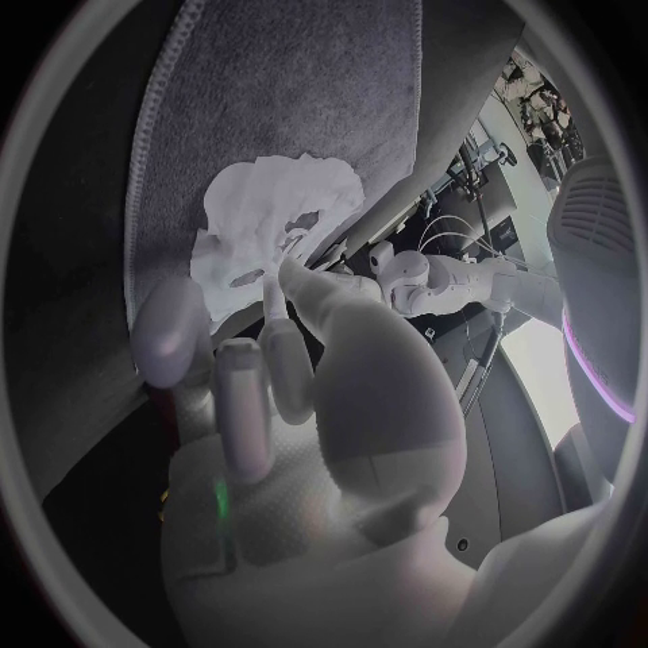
<question>How far does the spot at (234, 176) lie from the point of view of this shot?
[1] 14cm
[2] 7cm</question>
<answer>[2] 7cm</answer>
<question>What's the distance from my viewpoint to the spot at (371, 168)?
[1] 17cm
[2] 32cm
[3] 112cm
[4] 60cm</question>
<answer>[1] 17cm</answer>
<question>Depth of the spot at (261, 134) from the viewer?
[1] 6cm
[2] 11cm</question>
<answer>[1] 6cm</answer>
<question>depth of the spot at (344, 200)
[1] 20cm
[2] 41cm
[3] 82cm</question>
<answer>[1] 20cm</answer>
